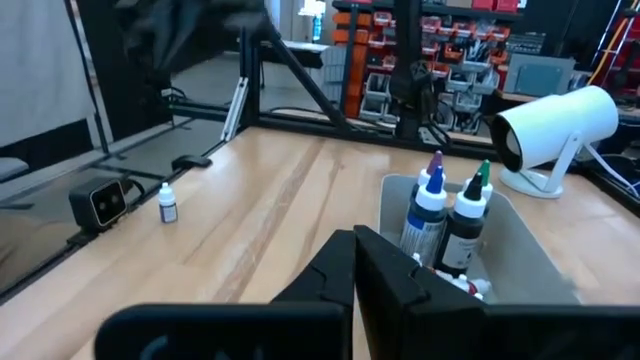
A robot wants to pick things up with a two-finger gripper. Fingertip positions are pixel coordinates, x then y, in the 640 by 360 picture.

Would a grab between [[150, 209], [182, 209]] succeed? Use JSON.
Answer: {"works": true}

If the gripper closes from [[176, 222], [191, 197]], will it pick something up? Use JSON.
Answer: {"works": false, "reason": "slips"}

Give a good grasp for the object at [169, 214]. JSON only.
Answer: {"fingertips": [[156, 220], [177, 197]]}

